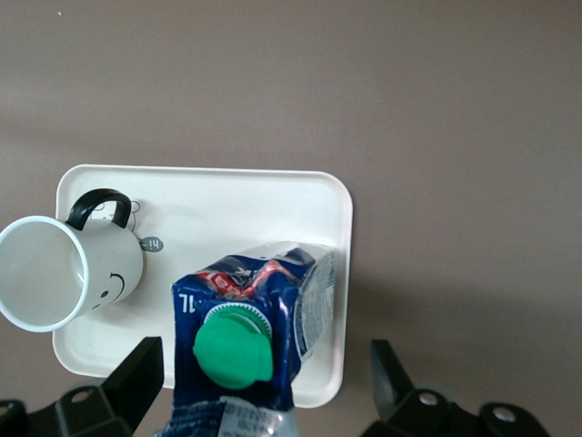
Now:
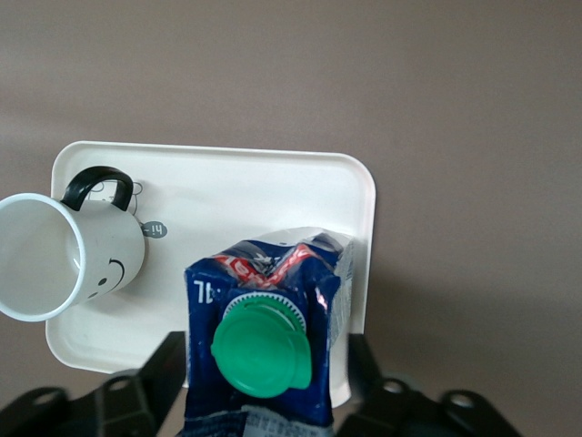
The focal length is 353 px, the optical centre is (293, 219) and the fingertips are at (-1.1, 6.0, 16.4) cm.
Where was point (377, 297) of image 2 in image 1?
[357, 302]
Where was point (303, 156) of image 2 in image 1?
[285, 174]
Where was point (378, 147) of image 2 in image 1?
[355, 164]
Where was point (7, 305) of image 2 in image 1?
[18, 317]
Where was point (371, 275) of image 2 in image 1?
[351, 282]
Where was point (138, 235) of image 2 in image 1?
[137, 250]
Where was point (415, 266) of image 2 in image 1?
[391, 273]
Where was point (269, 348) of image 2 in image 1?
[239, 348]
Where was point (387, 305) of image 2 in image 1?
[367, 309]
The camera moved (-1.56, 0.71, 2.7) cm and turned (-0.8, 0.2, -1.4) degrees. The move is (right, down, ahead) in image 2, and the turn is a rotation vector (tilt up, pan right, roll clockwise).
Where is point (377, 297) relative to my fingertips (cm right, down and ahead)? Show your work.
In image 1: (357, 302)
Lens distortion: small
Corrected for the turn = (357, 302) rotated by (0.8, -0.2, 1.4) degrees = (354, 298)
Disparity in x = 354 − 377 = -23 px
Pixels from centre = 354 − 293 = 61 px
Depth = (focal length × move right − pixels from centre × move ahead) / disparity = (353 × (-1.56) − 61 × 2.7) / (-23) = (-550.68 − 164.7) / (-23) = -715.38 / (-23) = 31.1 cm
Right of the camera = (x − centre x) × depth / focal length = (377 − 293) × 31.1 / 353 = 7.4 cm
Down from the camera = (y − centre y) × depth / focal length = (297 − 219) × 31.1 / 353 = 6.9 cm
From the fingertips = (right, down, depth) − fingertips = (7.4, 6.9, 31.1) − (-1.1, 6.0, 16.4) = (8.5, 0.9, 14.7) cm
Would closing now pinch that exact spot? no
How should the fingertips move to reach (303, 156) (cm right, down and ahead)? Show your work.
In image 1: (285, 174)
Lens distortion: small
Corrected for the turn = (285, 174) rotated by (0.8, -0.2, 1.4) degrees = (285, 169)
Disparity in x = 285 − 303 = -18 px
Pixels from centre = 285 − 293 = -8 px
Depth = (focal length × move right − pixels from centre × move ahead) / disparity = (353 × (-1.56) − (-8) × 2.7) / (-18) = (-550.68 − (-21.6)) / (-18) = -529.08 / (-18) = 29.4 cm
Right of the camera = (x − centre x) × depth / focal length = (303 − 293) × 29.4 / 353 = 0.8 cm
Down from the camera = (y − centre y) × depth / focal length = (156 − 219) × 29.4 / 353 = -5.2 cm
From the fingertips = (right, down, depth) − fingertips = (0.8, -5.2, 29.4) − (-1.1, 6.0, 16.4) = (1.9, -11.2, 13.0) cm
Would closing now pinch that exact spot? no
